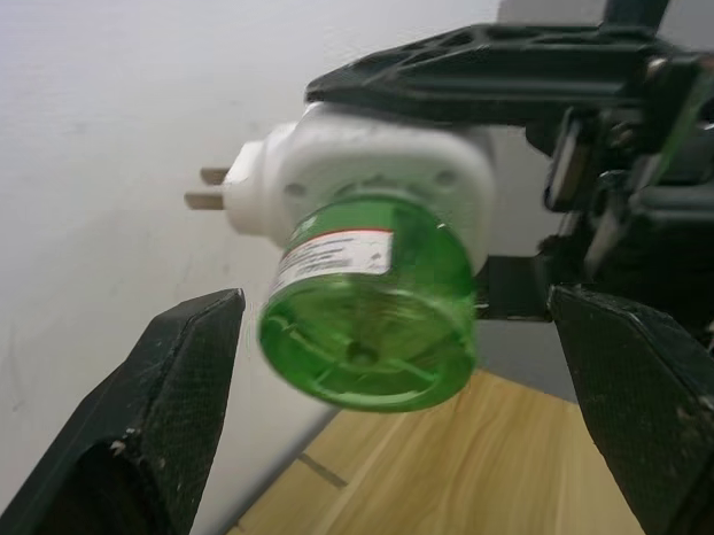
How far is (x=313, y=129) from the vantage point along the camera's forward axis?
0.097 m

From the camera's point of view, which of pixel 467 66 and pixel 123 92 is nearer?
pixel 467 66

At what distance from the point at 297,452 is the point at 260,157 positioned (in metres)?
0.312

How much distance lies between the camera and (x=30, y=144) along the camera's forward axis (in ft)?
0.486

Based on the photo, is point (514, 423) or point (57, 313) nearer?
point (57, 313)

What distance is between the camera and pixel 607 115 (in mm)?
93

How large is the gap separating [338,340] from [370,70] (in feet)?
0.191

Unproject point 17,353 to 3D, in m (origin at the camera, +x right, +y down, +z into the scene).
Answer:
(-0.118, 0.030, 0.158)

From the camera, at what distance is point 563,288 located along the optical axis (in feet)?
0.307

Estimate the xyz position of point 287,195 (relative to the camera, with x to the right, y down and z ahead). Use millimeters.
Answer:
(-16, -16, 104)

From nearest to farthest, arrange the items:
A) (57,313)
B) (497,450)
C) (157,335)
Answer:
1. (157,335)
2. (57,313)
3. (497,450)

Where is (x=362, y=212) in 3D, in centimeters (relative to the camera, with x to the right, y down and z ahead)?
(0.1, -1.1, 9.5)

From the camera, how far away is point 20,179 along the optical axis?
0.483 feet

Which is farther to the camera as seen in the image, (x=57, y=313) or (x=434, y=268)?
(x=57, y=313)

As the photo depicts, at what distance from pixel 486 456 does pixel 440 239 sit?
0.334 metres

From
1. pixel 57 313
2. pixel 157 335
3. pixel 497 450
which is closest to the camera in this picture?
pixel 157 335

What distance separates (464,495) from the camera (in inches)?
13.15

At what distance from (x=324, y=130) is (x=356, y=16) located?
259 mm

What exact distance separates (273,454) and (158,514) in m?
0.292

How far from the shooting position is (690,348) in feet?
0.227

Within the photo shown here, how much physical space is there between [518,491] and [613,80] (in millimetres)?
332

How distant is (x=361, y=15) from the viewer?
318 millimetres

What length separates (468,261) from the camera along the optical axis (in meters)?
0.099
